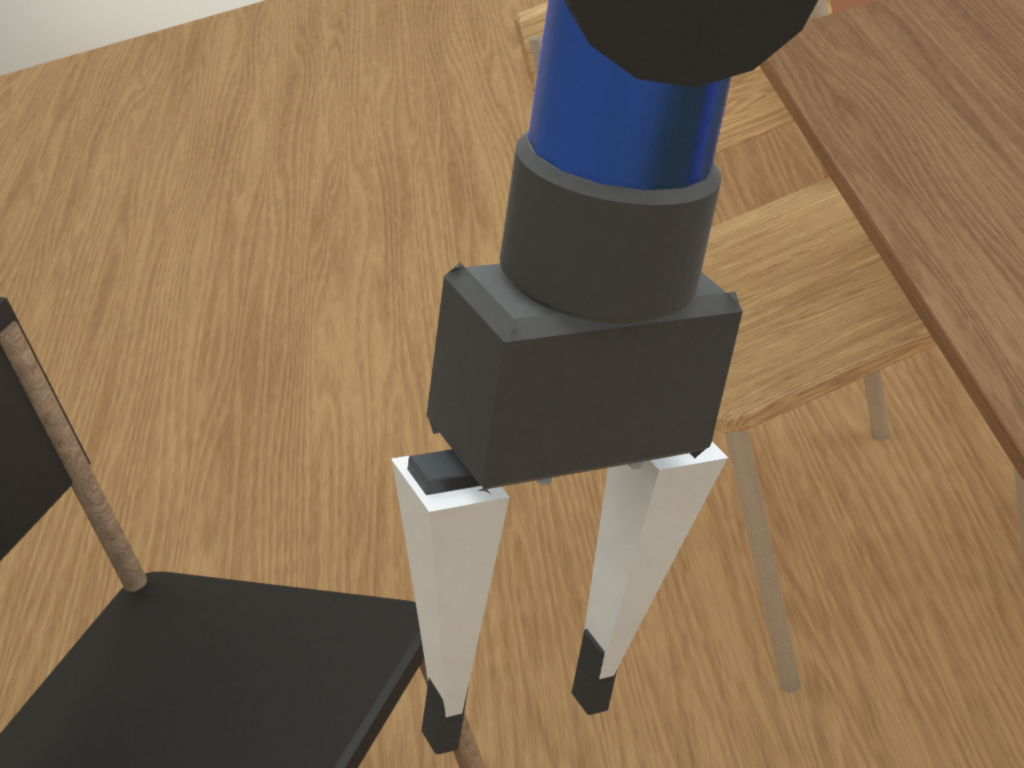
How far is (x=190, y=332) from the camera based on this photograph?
3.271m

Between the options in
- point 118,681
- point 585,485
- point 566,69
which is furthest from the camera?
point 585,485

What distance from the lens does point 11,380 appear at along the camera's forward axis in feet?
5.248

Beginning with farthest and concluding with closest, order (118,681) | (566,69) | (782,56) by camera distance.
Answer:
(782,56)
(118,681)
(566,69)

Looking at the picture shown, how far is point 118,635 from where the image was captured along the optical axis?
5.610 feet

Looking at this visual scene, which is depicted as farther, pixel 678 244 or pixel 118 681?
pixel 118 681

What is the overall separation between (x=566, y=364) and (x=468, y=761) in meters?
1.324

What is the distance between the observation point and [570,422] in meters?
0.468

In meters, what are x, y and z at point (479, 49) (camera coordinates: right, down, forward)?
(-0.090, -0.923, 4.217)

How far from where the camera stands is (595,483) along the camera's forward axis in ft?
8.143

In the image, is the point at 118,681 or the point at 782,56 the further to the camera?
the point at 782,56

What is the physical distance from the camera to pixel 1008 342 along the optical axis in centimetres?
120.9

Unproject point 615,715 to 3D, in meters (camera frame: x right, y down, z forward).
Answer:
(0.139, 0.445, 2.054)

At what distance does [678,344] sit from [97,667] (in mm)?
1342

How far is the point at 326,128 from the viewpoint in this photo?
4.025m

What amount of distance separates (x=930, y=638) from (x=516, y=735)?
0.567m

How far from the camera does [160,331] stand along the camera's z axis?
10.859 feet

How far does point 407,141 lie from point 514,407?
3431 millimetres

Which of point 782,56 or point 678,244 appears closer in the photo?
point 678,244

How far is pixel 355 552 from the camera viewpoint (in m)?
2.492

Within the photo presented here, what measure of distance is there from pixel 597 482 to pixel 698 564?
0.283m

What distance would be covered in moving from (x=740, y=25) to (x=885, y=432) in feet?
6.762

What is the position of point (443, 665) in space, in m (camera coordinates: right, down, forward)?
(-0.023, 0.095, 0.517)
